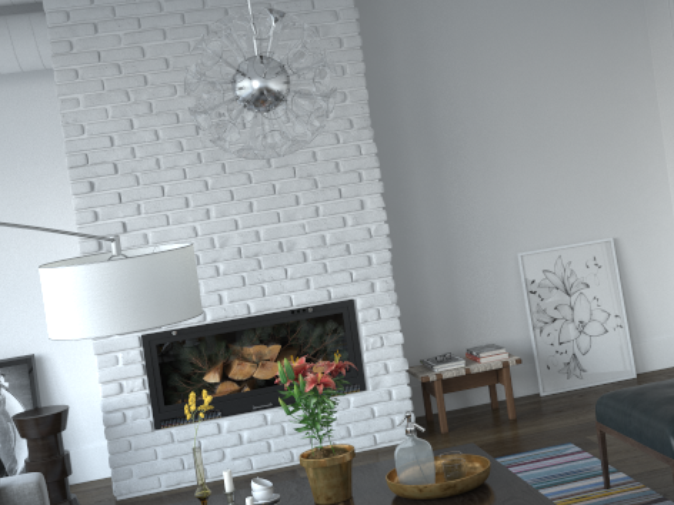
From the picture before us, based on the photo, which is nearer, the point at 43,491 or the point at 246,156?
the point at 246,156

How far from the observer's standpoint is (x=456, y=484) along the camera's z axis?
448cm

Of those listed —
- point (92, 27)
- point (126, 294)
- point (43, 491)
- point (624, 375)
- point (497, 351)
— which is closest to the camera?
point (126, 294)

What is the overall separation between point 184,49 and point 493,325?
2564mm

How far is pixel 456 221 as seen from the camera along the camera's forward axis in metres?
7.75

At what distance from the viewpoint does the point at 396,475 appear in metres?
4.78

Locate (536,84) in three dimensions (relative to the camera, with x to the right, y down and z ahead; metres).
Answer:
(1.24, -1.05, 7.79)

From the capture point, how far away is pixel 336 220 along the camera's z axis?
7021mm

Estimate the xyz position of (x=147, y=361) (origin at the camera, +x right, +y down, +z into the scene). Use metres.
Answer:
(-1.00, 0.57, 6.89)

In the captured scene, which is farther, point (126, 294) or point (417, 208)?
point (417, 208)

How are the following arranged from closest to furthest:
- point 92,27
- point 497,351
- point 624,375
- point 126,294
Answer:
1. point 126,294
2. point 92,27
3. point 497,351
4. point 624,375

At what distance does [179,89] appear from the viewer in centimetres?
683

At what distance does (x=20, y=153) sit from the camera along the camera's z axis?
23.9ft

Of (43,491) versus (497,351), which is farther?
(497,351)

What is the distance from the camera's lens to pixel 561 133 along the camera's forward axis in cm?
784

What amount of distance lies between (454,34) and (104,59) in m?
2.18

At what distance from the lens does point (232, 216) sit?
694 cm

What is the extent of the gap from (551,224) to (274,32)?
3587 millimetres

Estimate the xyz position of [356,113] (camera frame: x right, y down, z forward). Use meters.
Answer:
(0.11, -0.77, 7.01)

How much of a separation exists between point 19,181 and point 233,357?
1.60 metres

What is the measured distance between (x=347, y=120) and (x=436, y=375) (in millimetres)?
1528

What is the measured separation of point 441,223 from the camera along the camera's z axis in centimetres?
774

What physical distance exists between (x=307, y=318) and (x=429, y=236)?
1098 millimetres
